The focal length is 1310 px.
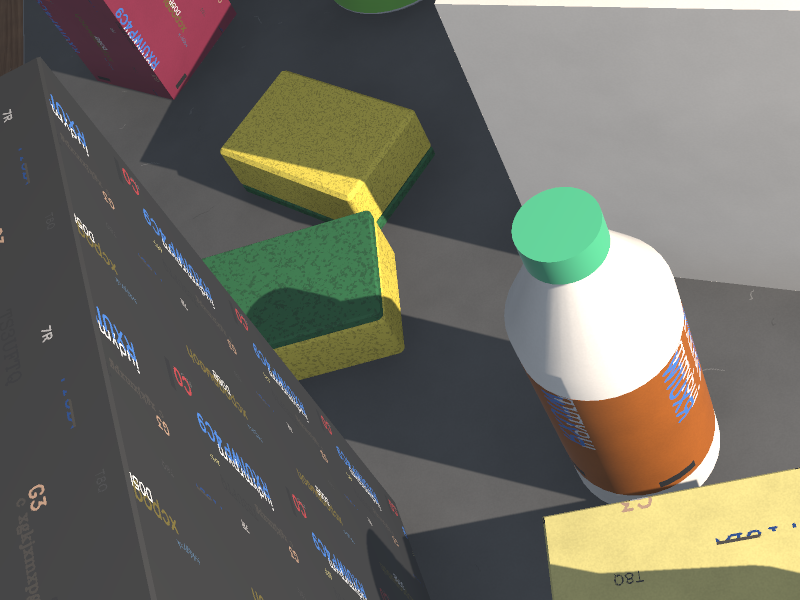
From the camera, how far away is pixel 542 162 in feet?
1.79

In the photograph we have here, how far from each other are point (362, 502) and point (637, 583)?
112 mm

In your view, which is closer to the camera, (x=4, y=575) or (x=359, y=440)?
(x=4, y=575)

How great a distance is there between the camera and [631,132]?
1.665ft

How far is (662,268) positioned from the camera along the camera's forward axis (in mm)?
454

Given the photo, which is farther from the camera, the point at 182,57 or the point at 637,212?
the point at 182,57

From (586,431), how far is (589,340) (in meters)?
0.05

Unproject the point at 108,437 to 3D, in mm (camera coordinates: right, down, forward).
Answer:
(-60, 28, 269)

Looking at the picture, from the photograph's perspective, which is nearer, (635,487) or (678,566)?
(678,566)

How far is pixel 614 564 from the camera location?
0.44m

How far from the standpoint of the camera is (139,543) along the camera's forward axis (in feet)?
0.83

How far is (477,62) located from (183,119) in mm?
296

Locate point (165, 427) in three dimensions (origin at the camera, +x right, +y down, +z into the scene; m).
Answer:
(-0.054, 0.029, 0.301)

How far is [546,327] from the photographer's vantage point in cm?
44.3

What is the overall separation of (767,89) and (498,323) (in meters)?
0.19

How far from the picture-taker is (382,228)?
66.0cm

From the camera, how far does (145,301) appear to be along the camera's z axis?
0.34 metres
